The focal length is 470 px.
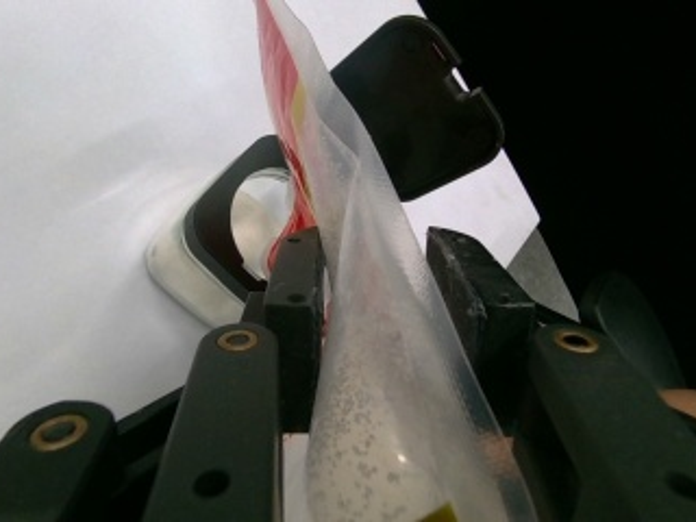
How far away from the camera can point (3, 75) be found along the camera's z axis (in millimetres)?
227

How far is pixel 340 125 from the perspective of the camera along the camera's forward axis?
0.420ft

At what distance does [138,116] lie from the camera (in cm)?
26.6

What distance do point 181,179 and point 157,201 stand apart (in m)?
0.020

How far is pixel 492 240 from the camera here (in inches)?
17.68

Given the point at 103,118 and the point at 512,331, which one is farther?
the point at 103,118

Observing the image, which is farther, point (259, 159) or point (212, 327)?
point (212, 327)

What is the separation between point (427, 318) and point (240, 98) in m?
0.270

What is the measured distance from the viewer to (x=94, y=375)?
0.228 m

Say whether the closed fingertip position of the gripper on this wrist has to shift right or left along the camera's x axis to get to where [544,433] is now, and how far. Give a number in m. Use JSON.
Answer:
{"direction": "right", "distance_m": 0.025}

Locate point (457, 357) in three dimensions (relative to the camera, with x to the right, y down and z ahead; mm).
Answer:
(18, 16, 78)

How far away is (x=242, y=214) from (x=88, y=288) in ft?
0.295

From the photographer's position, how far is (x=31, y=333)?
215 millimetres

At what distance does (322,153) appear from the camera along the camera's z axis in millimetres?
126

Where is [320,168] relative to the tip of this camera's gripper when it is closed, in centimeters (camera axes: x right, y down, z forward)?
(-1.2, -2.6, 1.3)

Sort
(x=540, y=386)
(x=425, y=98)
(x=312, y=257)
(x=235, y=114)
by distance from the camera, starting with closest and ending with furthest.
(x=540, y=386) → (x=312, y=257) → (x=425, y=98) → (x=235, y=114)

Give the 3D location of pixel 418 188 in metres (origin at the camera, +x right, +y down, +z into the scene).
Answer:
(0.034, -0.035, 0.228)

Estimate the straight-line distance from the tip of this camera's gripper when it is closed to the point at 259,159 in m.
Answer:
0.122

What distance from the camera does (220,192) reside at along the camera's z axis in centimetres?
20.0

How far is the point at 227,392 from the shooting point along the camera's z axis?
6.3cm

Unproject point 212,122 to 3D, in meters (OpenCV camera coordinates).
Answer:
(-0.086, -0.087, 0.294)

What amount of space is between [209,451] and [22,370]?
0.683 ft

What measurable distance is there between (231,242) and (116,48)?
157mm

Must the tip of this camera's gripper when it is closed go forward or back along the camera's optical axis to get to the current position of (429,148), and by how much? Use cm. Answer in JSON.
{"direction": "forward", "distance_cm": 10.1}

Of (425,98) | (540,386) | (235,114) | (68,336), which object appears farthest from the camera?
(235,114)

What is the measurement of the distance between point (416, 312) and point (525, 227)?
0.437 metres
